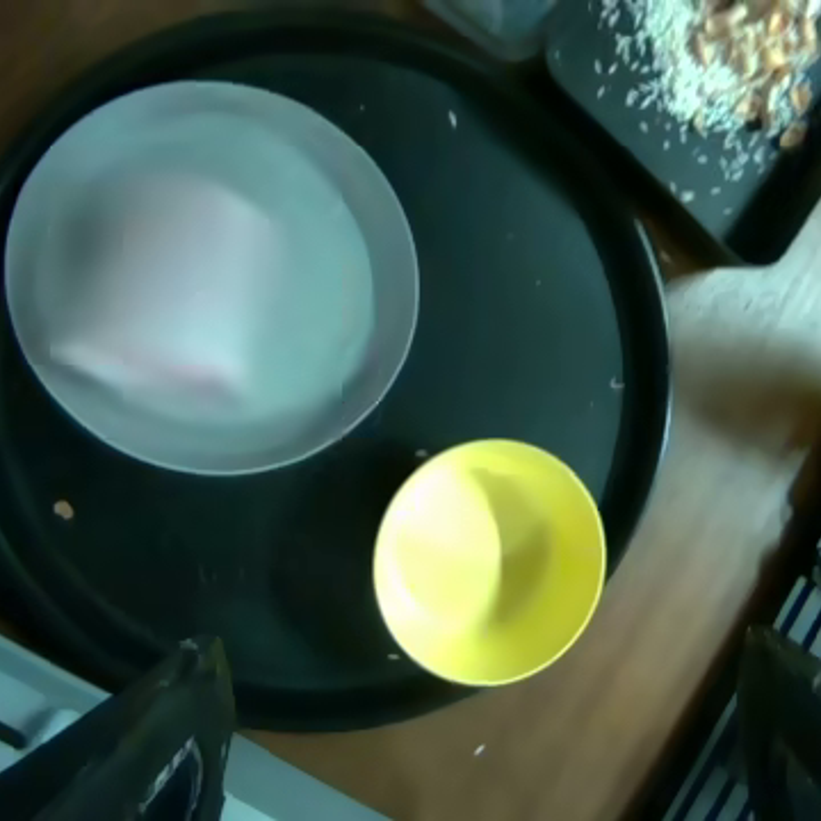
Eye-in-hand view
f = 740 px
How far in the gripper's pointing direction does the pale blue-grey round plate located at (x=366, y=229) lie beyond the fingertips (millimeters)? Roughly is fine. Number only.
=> 319
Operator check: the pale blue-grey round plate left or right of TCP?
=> left
